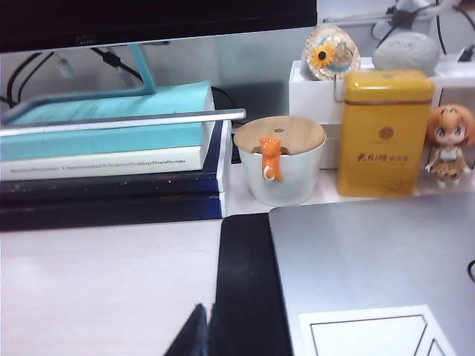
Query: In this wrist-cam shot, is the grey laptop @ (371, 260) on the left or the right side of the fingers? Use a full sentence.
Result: Relative to my fingers, the grey laptop @ (371, 260) is on my right.
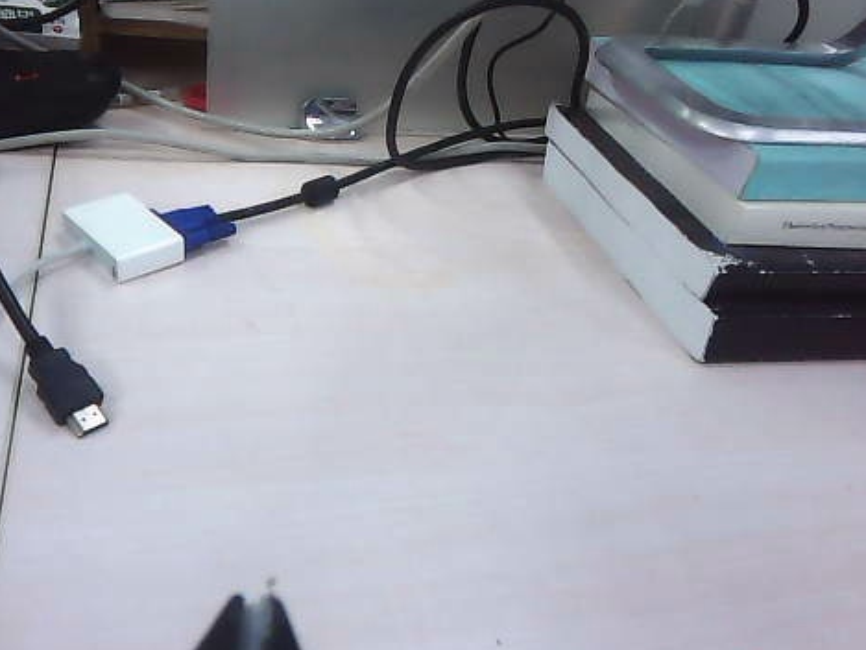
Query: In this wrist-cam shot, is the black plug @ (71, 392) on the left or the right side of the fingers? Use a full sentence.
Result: Relative to my fingers, the black plug @ (71, 392) is on my left.
